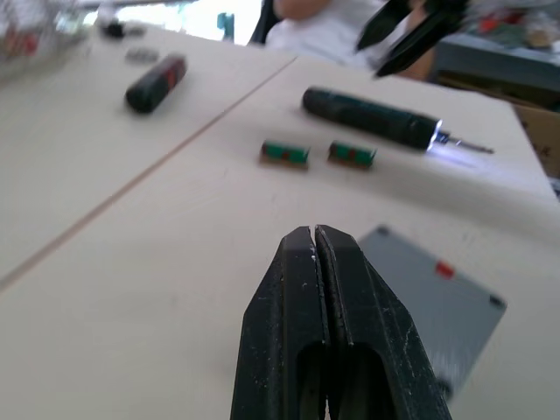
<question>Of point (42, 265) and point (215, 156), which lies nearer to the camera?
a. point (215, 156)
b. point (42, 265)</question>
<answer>b. point (42, 265)</answer>
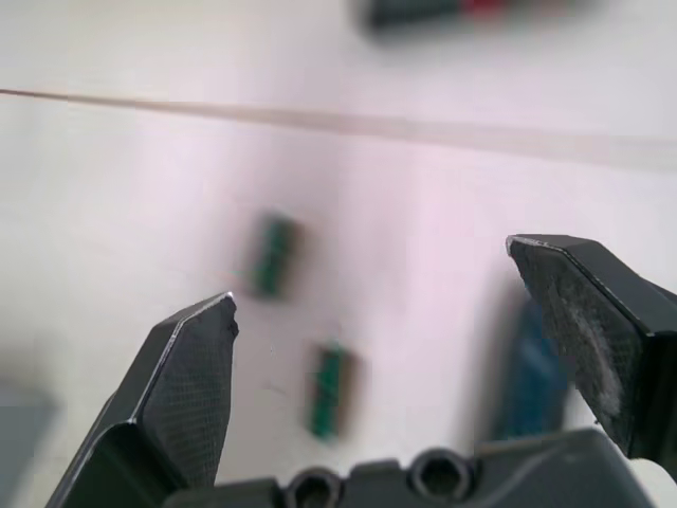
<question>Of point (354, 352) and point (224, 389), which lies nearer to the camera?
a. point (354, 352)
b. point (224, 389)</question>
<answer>b. point (224, 389)</answer>
